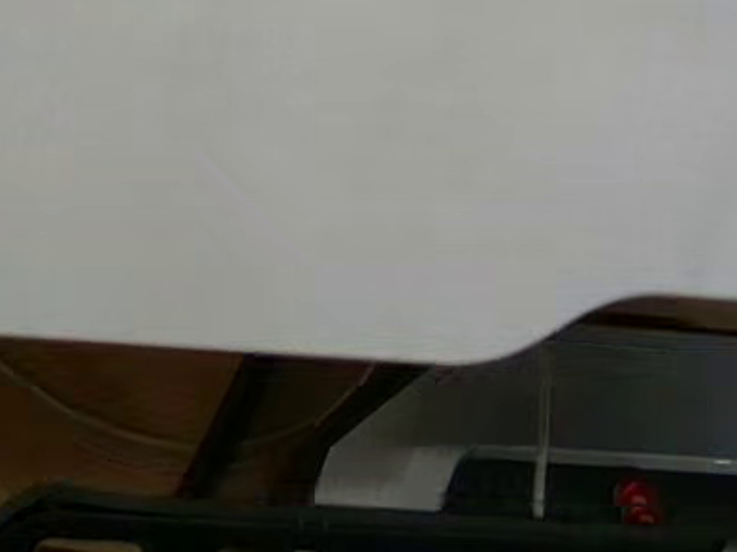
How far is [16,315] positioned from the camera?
1.101 feet

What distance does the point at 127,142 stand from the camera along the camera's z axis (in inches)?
13.40

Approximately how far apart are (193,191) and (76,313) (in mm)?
47

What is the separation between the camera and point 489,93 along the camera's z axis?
1.176ft

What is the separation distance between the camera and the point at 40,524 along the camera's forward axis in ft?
1.128

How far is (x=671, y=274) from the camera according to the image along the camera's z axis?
368 mm

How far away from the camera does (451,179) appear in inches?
14.04

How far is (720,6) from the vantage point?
0.371 m

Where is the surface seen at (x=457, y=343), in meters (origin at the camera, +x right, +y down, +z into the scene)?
(0.025, 0.020, 0.357)

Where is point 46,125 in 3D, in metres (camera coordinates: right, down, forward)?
(-0.090, -0.042, 0.336)

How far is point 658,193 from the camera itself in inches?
14.47

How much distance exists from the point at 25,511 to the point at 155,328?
64mm

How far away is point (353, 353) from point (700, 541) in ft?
0.405

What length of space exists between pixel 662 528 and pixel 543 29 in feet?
0.520

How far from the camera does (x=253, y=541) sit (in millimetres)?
354

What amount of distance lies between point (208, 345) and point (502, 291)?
0.087 m

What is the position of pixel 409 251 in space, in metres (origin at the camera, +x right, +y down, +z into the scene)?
(0.012, -0.007, 0.355)
